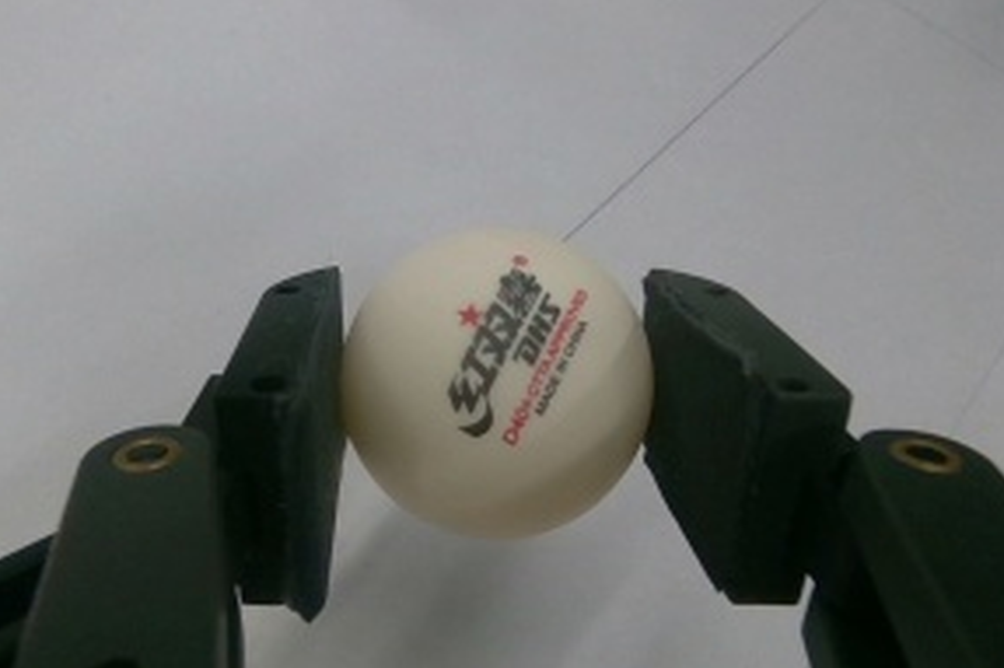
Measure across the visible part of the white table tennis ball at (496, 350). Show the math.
Actual span ≈ 4.2 cm
Edges: (496, 232), (496, 536)
Span in the image = 536 - 232 = 304 px
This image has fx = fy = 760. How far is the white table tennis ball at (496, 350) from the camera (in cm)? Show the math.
Depth = focal length * actual span / span in the image = 760 * 4.2 / 304 = 10.5 cm
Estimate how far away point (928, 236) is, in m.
0.189
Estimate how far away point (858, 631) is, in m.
0.076
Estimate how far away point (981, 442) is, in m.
0.164
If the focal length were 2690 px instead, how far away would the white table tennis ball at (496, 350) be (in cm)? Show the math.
Depth = focal length * actual span / span in the image = 2690 * 4.2 / 304 = 37.2 cm
